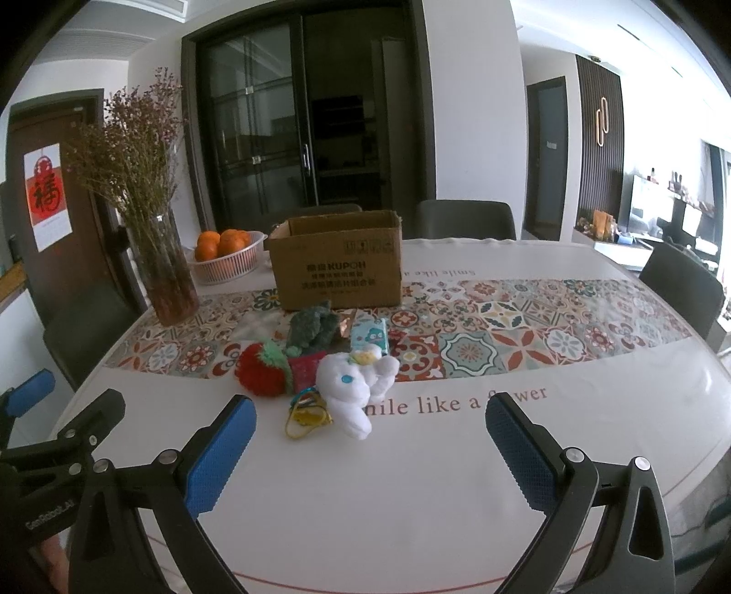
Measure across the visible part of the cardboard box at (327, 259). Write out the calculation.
Real size ≈ 22.7 cm
Edge pixels: (272, 262), (400, 257)
Apparent size = √((400 − 272)² + (262 − 257)²) = 128 px
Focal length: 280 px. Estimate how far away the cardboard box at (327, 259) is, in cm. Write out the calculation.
Distance from the camera = focal length × real size ÷ apparent size = 280 × 22.7 ÷ 128 = 49.7 cm
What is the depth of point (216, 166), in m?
1.514
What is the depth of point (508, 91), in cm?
111.9
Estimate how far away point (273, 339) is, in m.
0.467
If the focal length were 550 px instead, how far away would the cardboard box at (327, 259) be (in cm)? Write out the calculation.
Distance from the camera = focal length × real size ÷ apparent size = 550 × 22.7 ÷ 128 = 97.5 cm
